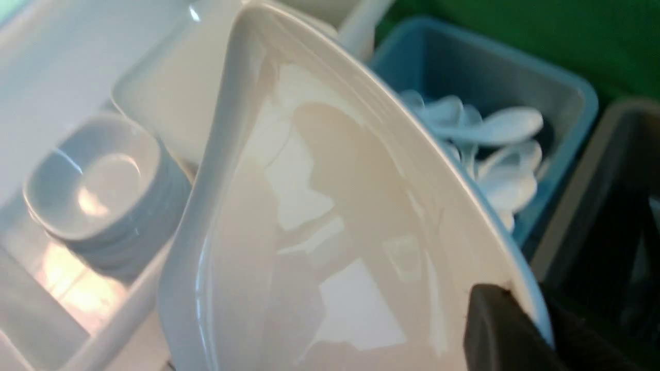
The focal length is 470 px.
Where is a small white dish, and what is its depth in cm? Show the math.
Position in the image: (88, 187)
Edges: (49, 233), (145, 130)
Size in pixels = √((145 - 49)² + (233 - 130)²) = 141 px
Physical size ≈ 12.3 cm
Distance = focal length × physical size / size in pixels = 470 × 12.3 / 141 = 41.0 cm
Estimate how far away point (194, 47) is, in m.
0.588
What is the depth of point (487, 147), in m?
0.451
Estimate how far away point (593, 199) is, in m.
0.451
